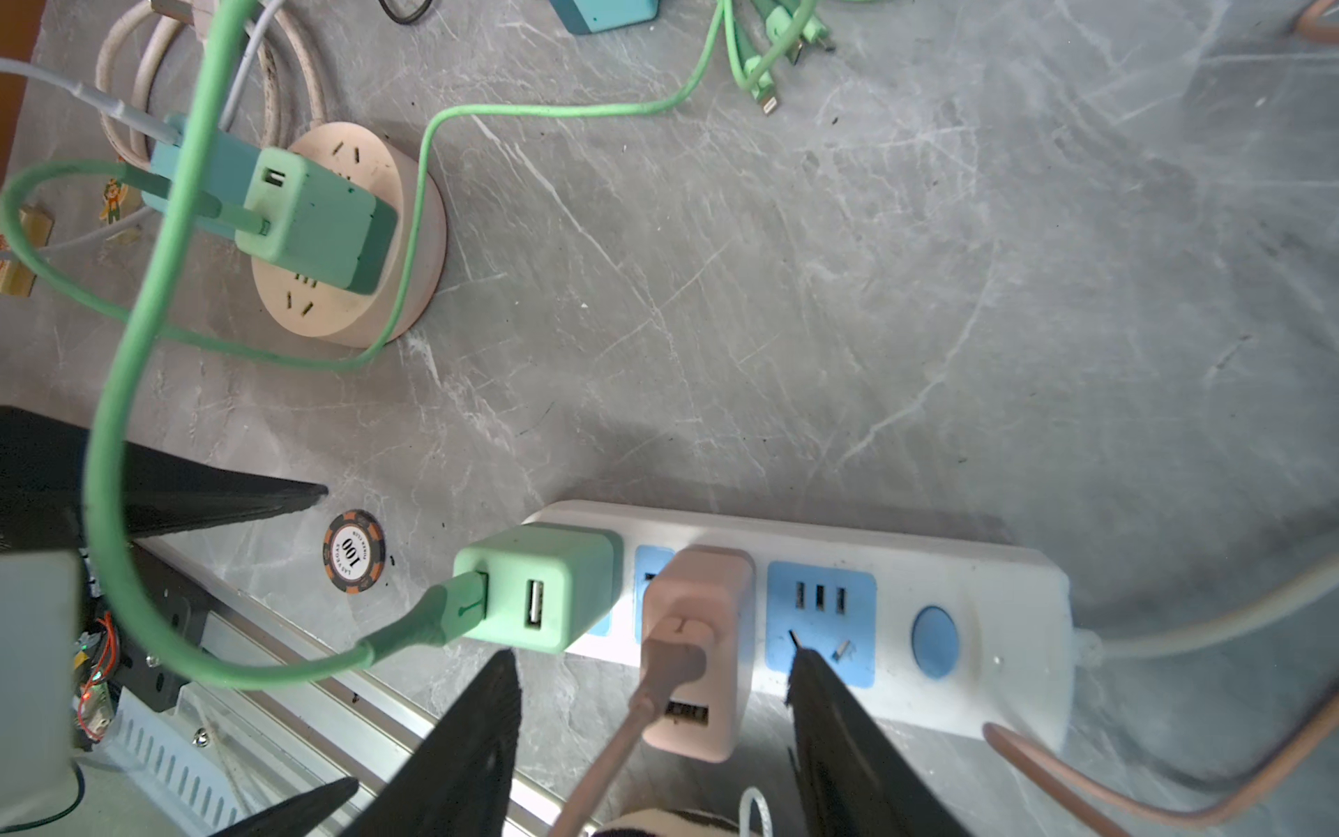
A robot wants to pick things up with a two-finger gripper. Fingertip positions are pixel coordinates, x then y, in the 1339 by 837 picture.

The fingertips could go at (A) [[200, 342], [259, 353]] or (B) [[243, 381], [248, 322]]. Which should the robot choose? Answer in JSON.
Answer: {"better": "B", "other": "too_narrow"}

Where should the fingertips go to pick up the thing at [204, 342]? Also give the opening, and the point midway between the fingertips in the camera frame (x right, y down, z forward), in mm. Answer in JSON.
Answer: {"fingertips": [[220, 370], [230, 322]], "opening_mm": 28, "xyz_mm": [-260, -33, 285]}

